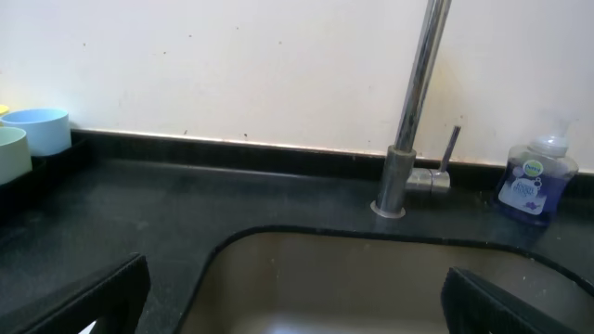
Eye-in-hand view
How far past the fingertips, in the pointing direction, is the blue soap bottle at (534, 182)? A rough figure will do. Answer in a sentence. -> Moving straight along its axis, the tool tip reaches the level of the blue soap bottle at (534, 182) after 29cm.
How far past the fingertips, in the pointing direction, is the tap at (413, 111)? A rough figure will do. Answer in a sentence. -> Moving straight along its axis, the tool tip reaches the level of the tap at (413, 111) after 30cm.
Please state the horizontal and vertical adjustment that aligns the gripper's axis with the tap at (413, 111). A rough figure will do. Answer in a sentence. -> Aligning the claw with the tap at (413, 111) in the end effector's frame takes 14cm right and 4cm down.
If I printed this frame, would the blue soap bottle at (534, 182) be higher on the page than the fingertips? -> Yes.
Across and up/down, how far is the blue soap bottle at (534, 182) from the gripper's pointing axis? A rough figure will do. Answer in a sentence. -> The sideways and vertical offset from the gripper's axis to the blue soap bottle at (534, 182) is 32cm right and 13cm down.
